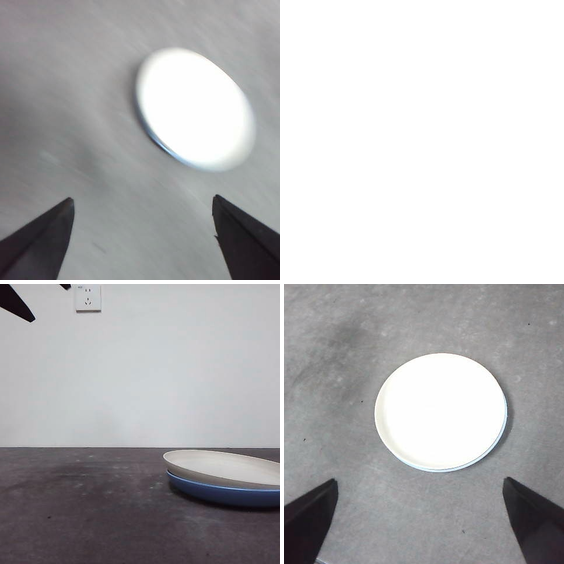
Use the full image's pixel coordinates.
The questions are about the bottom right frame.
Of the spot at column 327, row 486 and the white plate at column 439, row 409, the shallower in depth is the spot at column 327, row 486.
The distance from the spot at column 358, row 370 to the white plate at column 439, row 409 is 19.3cm.
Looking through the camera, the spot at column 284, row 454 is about 46.3cm away.
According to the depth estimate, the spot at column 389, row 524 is 37.3cm from the camera.
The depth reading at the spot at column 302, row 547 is 9.3cm.
